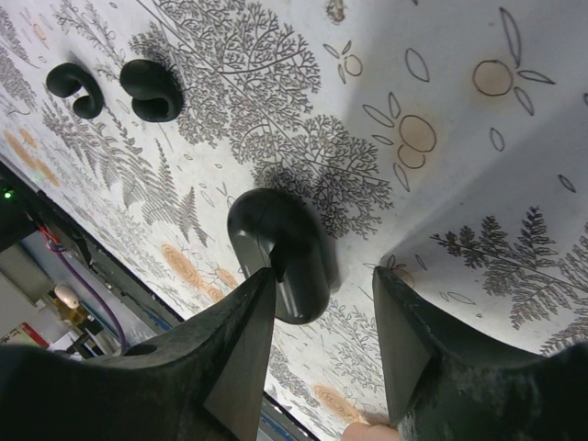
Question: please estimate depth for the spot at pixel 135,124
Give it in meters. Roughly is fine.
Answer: 0.20 m.

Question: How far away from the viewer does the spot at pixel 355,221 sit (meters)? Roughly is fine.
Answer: 0.14 m.

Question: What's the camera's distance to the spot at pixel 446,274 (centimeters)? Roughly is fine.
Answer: 13 cm.

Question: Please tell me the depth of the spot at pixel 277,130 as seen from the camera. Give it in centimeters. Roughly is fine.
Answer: 14 cm.

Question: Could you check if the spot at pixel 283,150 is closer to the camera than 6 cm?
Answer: No.

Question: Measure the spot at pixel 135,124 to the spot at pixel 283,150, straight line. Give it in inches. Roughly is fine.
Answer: 4 in.

